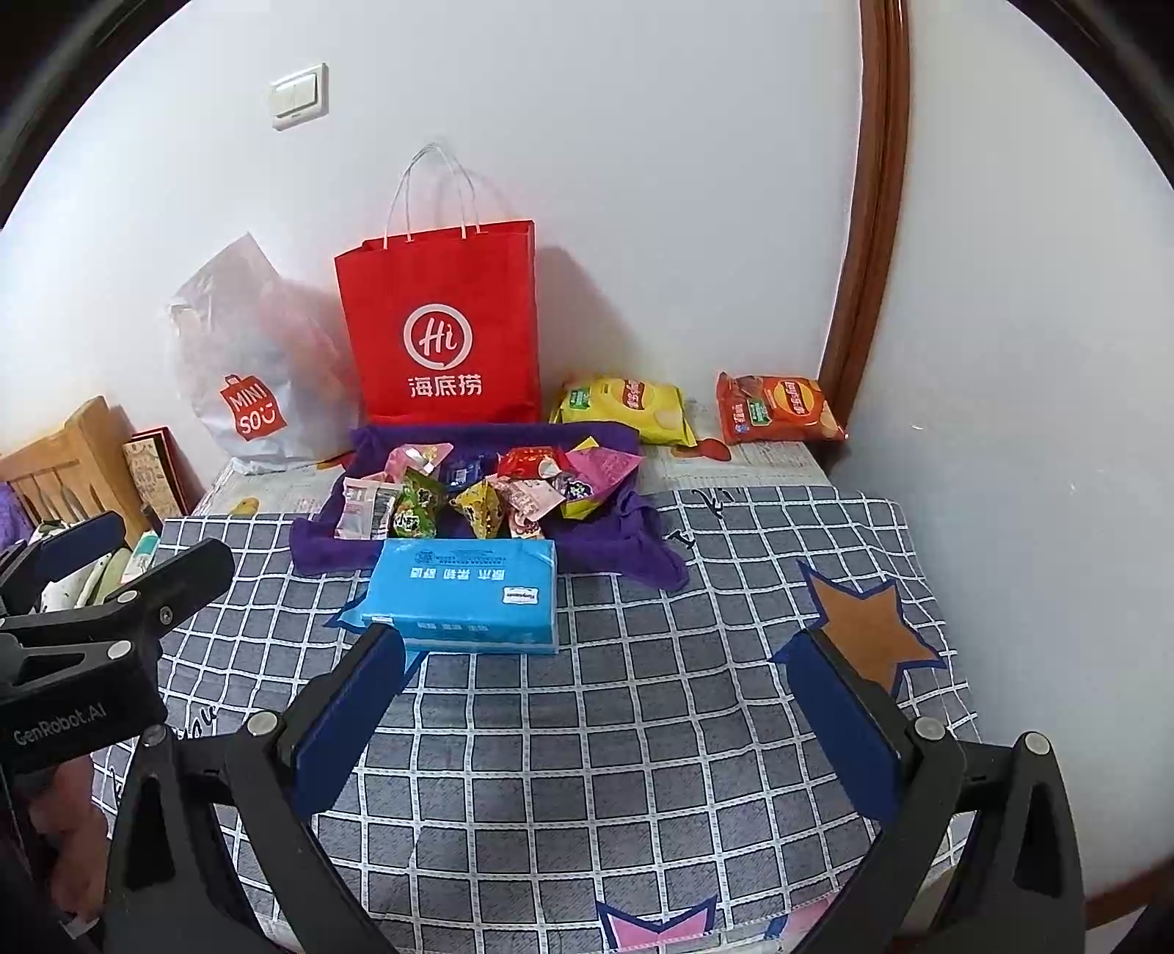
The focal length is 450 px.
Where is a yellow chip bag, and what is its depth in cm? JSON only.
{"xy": [646, 405], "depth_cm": 59.5}
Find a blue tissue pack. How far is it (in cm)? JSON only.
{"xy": [450, 594], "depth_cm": 33.2}
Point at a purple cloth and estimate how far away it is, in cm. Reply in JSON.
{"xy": [617, 538], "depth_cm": 43.3}
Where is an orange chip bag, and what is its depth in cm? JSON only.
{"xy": [756, 409], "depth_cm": 60.7}
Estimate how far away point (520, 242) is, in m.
0.410
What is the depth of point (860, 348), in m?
0.588
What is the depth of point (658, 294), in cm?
58.2
